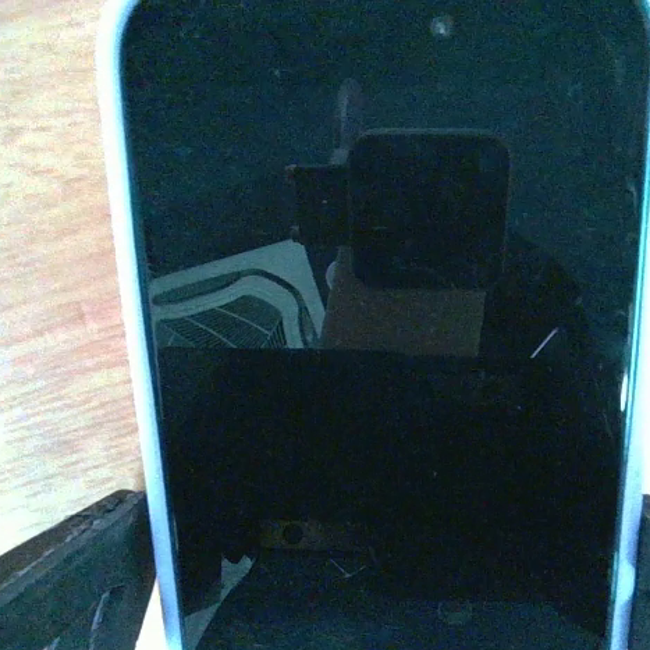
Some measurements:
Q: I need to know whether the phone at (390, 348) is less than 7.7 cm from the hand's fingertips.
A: Yes.
